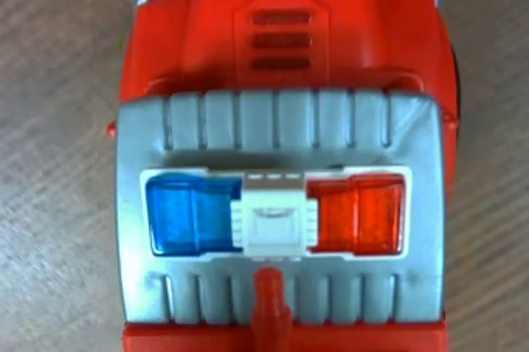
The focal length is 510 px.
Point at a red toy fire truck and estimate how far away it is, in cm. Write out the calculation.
Location: (287, 120)
Edges: (120, 253), (442, 253)
Span in pixels = 442 − 120 = 322 px
True span ≈ 4.2 cm
Distance = focal length × true span ÷ span in pixels = 510 × 4.2 ÷ 322 = 6.7 cm
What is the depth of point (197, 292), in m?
0.066
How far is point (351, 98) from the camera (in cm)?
6.3
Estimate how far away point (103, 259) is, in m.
0.136
